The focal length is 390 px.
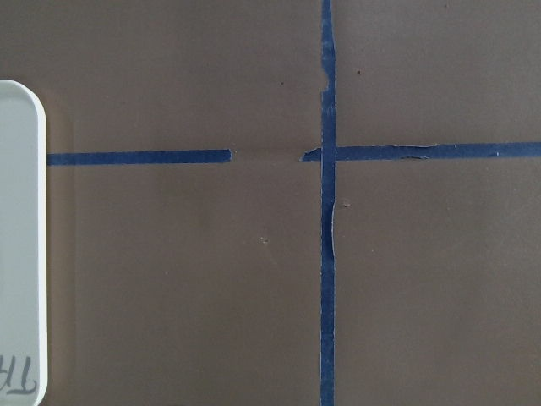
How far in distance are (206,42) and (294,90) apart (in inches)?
3.02

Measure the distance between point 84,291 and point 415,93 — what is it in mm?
290

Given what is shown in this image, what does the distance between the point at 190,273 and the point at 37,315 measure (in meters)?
0.131

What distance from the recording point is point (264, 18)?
28.9cm

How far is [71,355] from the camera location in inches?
12.21

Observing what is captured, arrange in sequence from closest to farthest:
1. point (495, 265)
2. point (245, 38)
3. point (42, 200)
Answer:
point (495, 265) < point (245, 38) < point (42, 200)

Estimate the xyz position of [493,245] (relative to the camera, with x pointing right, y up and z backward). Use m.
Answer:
(0.151, -0.030, -0.266)

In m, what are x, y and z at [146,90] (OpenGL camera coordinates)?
(-0.096, 0.085, -0.301)

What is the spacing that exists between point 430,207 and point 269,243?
0.383ft

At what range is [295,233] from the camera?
28.5 centimetres

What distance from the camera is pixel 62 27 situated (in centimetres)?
31.2

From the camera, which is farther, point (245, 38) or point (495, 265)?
point (245, 38)

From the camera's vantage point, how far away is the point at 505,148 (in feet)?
0.870

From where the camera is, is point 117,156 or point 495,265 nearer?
point 495,265

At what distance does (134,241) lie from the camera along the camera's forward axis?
303 millimetres

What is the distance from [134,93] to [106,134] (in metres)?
0.039

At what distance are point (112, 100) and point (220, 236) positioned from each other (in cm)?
13.7

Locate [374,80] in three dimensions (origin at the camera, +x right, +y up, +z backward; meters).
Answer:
(0.073, 0.086, -0.278)

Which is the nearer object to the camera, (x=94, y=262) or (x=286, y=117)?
(x=286, y=117)

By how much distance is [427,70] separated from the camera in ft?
0.894

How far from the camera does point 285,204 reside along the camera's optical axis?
0.286 m

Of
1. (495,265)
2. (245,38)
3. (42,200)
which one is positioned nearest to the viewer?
(495,265)

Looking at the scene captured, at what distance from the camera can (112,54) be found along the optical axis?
306 millimetres
